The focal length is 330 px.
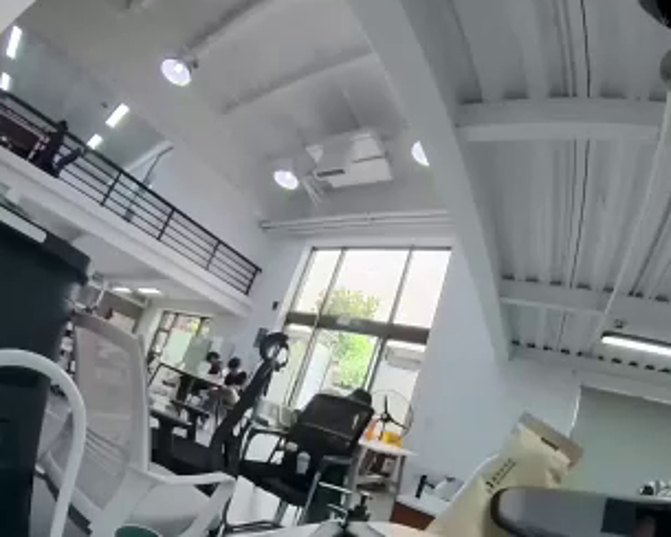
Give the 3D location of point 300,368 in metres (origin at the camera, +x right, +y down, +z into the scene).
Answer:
(-0.627, 1.723, 5.586)

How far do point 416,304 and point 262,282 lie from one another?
317.9 cm

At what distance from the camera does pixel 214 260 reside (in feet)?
20.469

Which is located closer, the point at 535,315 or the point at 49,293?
the point at 49,293

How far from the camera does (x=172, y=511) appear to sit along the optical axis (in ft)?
2.210

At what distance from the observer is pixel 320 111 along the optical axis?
522.2 cm

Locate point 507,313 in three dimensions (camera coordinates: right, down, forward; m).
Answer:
(1.894, 0.430, 3.421)

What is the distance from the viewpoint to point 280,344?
1545mm

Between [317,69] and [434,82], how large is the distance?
12.338 ft

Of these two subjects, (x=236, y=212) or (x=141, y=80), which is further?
(x=236, y=212)

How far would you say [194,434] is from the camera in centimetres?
156.3

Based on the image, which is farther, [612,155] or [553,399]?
[553,399]

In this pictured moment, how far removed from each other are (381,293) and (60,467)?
5237 mm

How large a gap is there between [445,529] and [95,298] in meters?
5.773

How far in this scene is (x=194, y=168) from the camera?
19.767 feet

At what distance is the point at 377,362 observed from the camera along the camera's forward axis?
16.632 ft

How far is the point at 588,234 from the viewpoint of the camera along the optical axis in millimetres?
2090

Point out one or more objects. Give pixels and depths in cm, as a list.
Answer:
- packet [520, 461]: 16.4 cm
